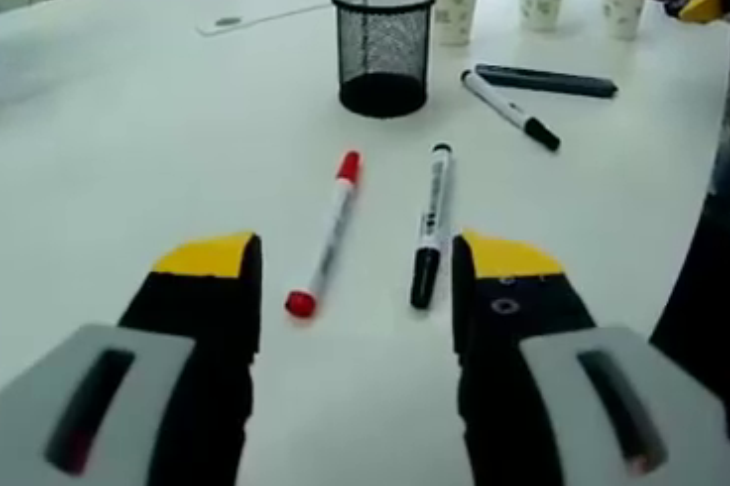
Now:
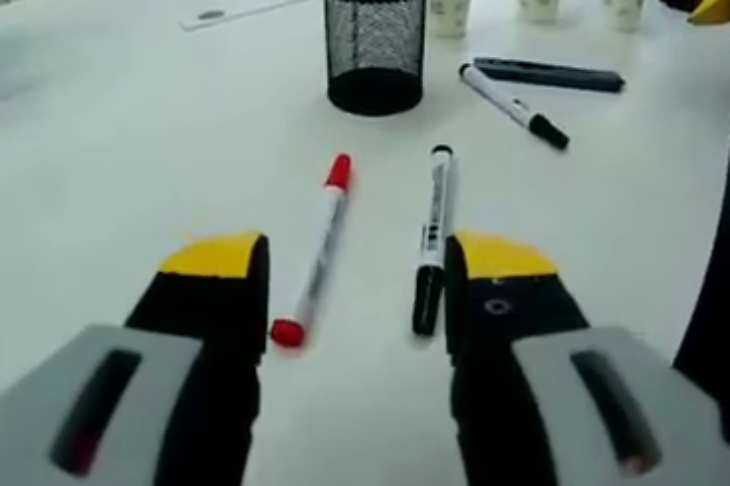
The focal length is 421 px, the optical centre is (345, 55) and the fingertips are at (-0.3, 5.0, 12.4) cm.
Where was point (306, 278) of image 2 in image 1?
[318, 258]
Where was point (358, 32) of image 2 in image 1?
[367, 41]
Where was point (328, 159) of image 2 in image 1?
[339, 155]
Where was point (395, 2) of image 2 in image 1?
[401, 14]
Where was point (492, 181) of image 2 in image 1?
[489, 178]
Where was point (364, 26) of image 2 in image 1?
[372, 35]
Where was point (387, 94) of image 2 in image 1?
[394, 97]
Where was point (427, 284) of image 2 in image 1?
[425, 265]
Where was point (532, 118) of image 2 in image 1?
[527, 120]
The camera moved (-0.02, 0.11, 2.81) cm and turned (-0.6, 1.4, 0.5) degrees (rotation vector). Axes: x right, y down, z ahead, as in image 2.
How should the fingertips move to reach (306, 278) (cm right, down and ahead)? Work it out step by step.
Match in image 1: (318, 258)
Lens distortion: too large to triangulate
Depth by eye ≈ 18.0 cm
Right of the camera ≈ -1.9 cm
Down from the camera ≈ 10.7 cm
From the fingertips = (right, down, depth) - fingertips = (-1.9, 10.7, 18.0) - (-0.3, 5.0, 12.4) = (-1.6, 5.7, 5.6) cm
Between the fingers? no
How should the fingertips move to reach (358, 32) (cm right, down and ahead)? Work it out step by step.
Match in image 1: (367, 41)
Lens distortion: small
Corrected for the turn = (367, 41) rotated by (0.6, -1.4, -0.5) degrees = (357, 36)
Parallax in y = 36 - 32 = 4 px, too small to triangulate
Depth by eye ≈ 30.4 cm
Right of the camera = (x - centre x) · depth / focal length = (358 - 345) · 30.4 / 421 = 0.9 cm
Down from the camera = (y - centre y) · depth / focal length = (32 - 55) · 30.4 / 421 = -1.7 cm
From the fingertips = (right, down, depth) - fingertips = (0.9, -1.7, 30.4) - (-0.3, 5.0, 12.4) = (1.2, -6.7, 18.0) cm
Between the fingers? no
